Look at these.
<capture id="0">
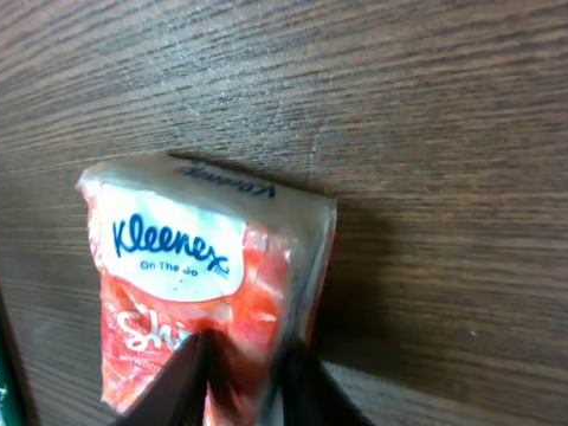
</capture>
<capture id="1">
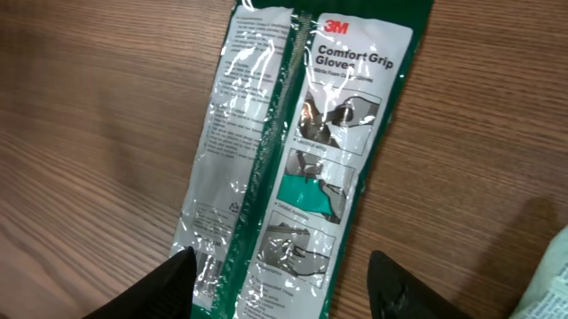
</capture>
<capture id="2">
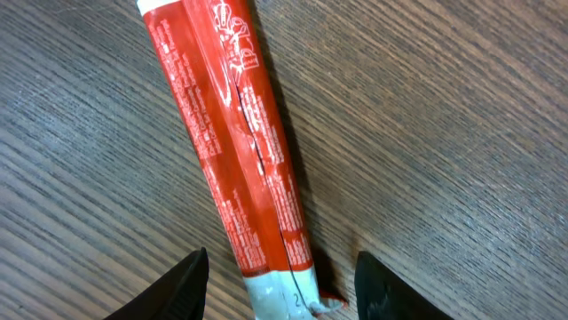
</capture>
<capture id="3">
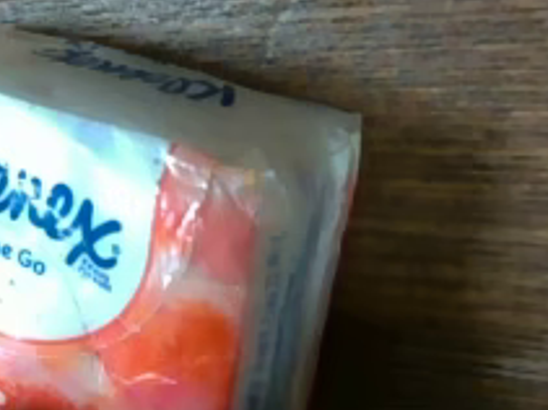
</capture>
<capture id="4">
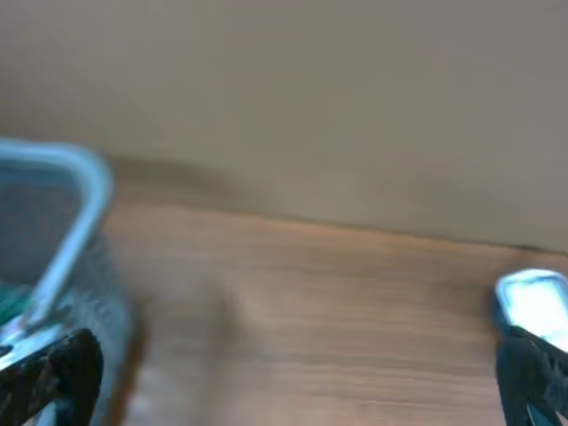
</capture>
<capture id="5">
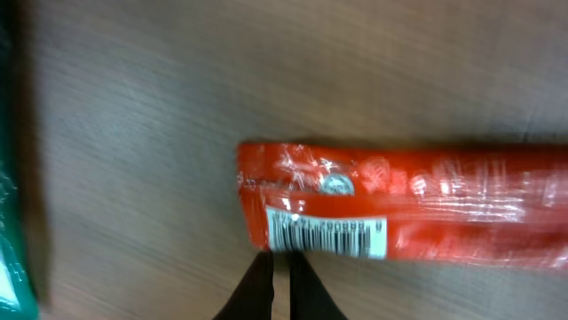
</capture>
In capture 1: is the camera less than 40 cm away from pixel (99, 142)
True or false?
true

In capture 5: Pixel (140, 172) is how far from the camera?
9.2 cm

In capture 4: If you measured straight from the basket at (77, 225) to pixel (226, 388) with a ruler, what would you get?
30.6 cm

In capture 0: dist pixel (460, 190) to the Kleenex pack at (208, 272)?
5.3 cm

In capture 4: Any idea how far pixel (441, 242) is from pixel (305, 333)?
29.6 cm

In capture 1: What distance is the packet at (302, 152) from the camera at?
19.8 cm

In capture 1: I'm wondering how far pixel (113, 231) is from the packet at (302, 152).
21.0 cm

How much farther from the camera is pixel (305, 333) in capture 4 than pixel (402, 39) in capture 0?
49.3 cm

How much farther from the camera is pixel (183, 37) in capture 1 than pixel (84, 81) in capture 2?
15.1 cm

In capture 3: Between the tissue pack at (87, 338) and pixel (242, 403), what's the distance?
1.6 cm

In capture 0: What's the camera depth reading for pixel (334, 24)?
7.5 cm

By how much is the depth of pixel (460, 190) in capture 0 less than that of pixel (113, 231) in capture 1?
20.5 cm

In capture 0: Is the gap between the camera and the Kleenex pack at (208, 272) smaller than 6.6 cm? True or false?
false

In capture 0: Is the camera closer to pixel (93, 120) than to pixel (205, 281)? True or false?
false

